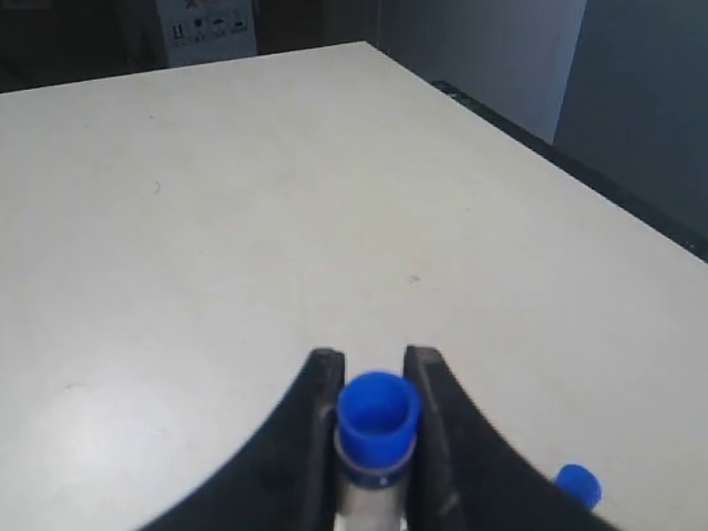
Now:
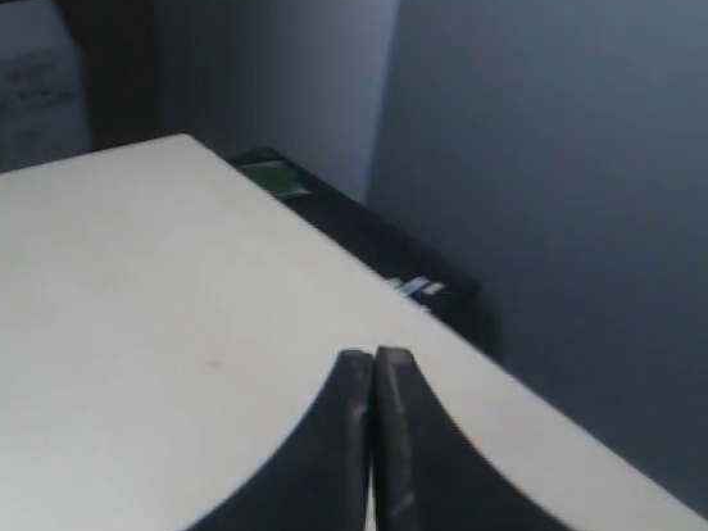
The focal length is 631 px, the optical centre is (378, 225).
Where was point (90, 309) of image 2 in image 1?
[265, 206]
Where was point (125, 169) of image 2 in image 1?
[302, 71]
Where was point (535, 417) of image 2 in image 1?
out of view
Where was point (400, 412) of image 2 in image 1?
on the gripper
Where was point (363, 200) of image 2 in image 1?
[552, 143]
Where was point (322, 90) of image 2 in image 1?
[510, 11]
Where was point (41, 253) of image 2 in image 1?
[215, 144]
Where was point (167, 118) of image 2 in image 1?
hidden
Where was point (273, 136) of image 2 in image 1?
[445, 71]
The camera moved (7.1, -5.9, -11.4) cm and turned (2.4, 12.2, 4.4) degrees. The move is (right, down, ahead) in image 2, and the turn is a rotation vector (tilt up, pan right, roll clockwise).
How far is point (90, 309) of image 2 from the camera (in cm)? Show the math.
Match in image 1: (265, 206)
Lens distortion: small
Without the rotation = (265, 206) rotated by (-2.4, -12.2, -4.4) degrees = (118, 247)
Shift in y = 247 − 309 = -62 px
Pixels from centre = 247 − 225 = 22 px
Depth = (focal length × move down − pixels from centre × move ahead) ÷ shift = (631 × (-5.9) − 22 × (-11.4)) ÷ (-62) = (-3722.9 − (-250.8)) ÷ (-62) = -3472.1 ÷ (-62) = 56.0 cm
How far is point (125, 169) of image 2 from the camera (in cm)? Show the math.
Match in image 1: (302, 71)
Lens distortion: small
Without the rotation = (302, 71) rotated by (-2.4, -12.2, -4.4) degrees = (150, 103)
Shift in y = 103 − 169 = -66 px
Pixels from centre = 103 − 225 = -122 px
Depth = (focal length × move down − pixels from centre × move ahead) ÷ shift = (631 × (-5.9) − (-122) × (-11.4)) ÷ (-66) = (-3722.9 − 1390.8) ÷ (-66) = -5113.7 ÷ (-66) = 77.5 cm
